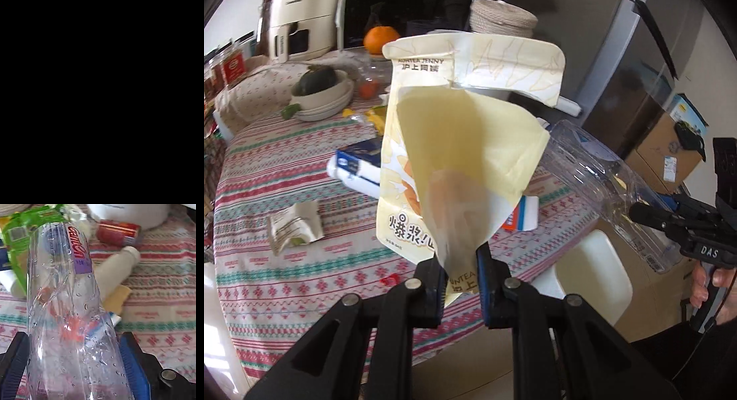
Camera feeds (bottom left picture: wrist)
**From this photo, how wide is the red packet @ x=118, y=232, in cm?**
5.1 centimeters

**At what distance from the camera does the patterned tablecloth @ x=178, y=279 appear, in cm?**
34.1 centimeters

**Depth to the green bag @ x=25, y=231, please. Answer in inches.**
13.7 inches

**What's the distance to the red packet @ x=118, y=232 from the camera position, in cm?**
38.7 centimeters

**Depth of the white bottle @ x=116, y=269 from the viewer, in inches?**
13.1 inches

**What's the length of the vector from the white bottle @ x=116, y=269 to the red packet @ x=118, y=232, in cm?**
9.5 centimeters

